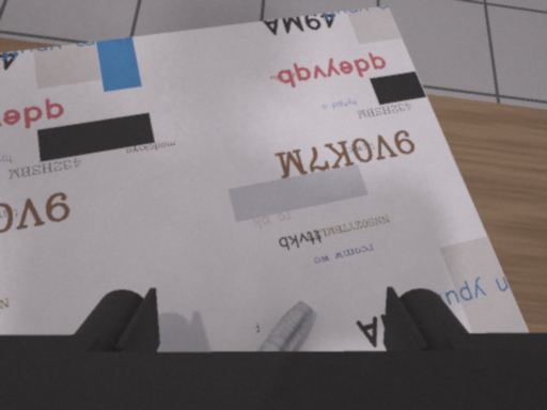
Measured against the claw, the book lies left.
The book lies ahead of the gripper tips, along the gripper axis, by 46 mm.
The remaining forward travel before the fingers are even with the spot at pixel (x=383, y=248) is 38 mm.
